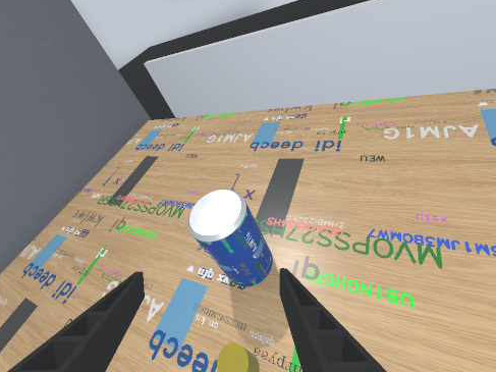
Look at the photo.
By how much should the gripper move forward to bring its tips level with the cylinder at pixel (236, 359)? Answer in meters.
0.103 m
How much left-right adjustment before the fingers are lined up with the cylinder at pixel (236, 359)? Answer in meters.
0.013 m right
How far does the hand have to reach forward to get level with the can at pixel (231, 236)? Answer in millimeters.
122 mm
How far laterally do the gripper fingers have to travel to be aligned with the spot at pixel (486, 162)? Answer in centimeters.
34.0 cm right
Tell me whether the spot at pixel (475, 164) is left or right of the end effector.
Right
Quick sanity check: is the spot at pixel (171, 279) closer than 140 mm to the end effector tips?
Nope
